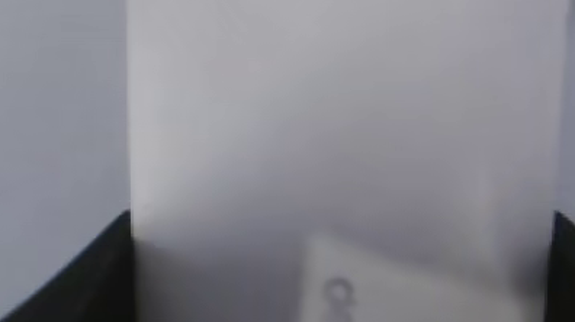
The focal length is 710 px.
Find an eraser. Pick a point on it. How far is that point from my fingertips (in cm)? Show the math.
Where the fingertips would meet: pixel (336, 251), depth: about 12.1 cm
Eraser: pixel (341, 102), depth: about 10.0 cm
Ahead = object depth - fingertip depth = 10.0 - 12.1 = -2.1 cm
Right of the fingertips: about 0.1 cm
Down from the fingertips: about -2.5 cm
Distance = sqrt(ahead^2 + right^2 + down^2) = sqrt((-2.1)^2 + 0.1^2 + (-2.5)^2) = 3.3 cm
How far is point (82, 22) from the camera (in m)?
0.134
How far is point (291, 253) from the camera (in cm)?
10.3
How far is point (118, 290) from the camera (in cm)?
9.4
